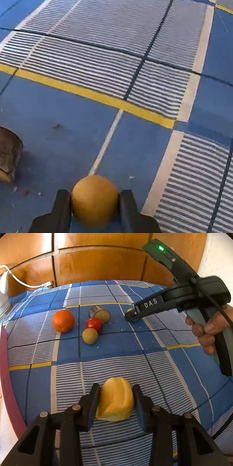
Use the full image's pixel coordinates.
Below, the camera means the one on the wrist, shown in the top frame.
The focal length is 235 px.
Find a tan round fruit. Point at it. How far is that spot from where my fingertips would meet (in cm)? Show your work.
Where the fingertips would meet: pixel (95, 199), depth ≈ 12.9 cm
Tan round fruit: pixel (94, 206), depth ≈ 10.7 cm
Ahead = object depth - fingertip depth = 10.7 - 12.9 = -2.2 cm
Right of the fingertips ≈ -0.1 cm
Down from the fingertips ≈ -0.3 cm
Total distance = √(ahead² + right² + down²) = √((-2.2)² + (-0.1)² + (-0.3)²) = 2.2 cm
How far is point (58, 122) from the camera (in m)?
0.156
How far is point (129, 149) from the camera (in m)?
0.140
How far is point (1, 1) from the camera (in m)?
0.252
